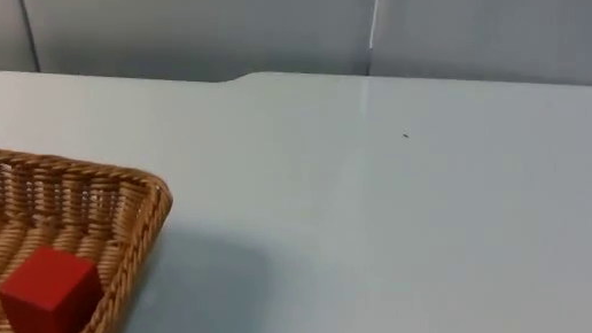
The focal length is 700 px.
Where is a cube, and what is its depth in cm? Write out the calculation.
Position in the image: (49, 294)
Edge pixels: (14, 331), (90, 261)
Span in the image = sqrt((90 - 14)^2 + (331 - 261)^2) = 103 px
Physical span: about 7.4 cm
Distance = focal length * physical span / span in the image = 700 * 7.4 / 103 = 50.3 cm
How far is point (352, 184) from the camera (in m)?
0.661
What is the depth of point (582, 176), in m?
0.665
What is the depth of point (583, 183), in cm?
65.8
